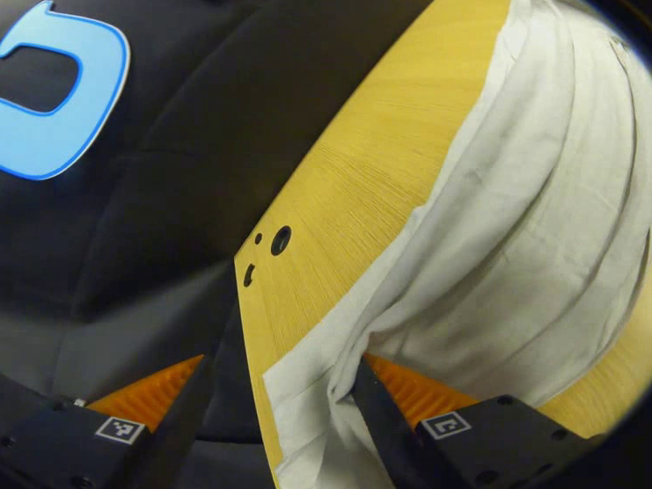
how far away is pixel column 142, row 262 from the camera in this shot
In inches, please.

Looking through the camera, pixel column 142, row 262 is about 17.5in away.

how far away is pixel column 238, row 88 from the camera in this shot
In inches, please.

Looking through the camera, pixel column 238, row 88 is about 13.9in away.

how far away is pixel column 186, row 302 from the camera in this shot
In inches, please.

Looking through the camera, pixel column 186, row 302 is about 21.3in away.

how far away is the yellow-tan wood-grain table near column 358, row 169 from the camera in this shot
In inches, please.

Looking through the camera, the yellow-tan wood-grain table near column 358, row 169 is about 15.0in away.

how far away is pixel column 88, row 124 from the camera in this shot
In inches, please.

Looking through the camera, pixel column 88, row 124 is about 9.8in away.

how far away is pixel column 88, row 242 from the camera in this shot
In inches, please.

Looking through the camera, pixel column 88, row 242 is about 13.9in away.

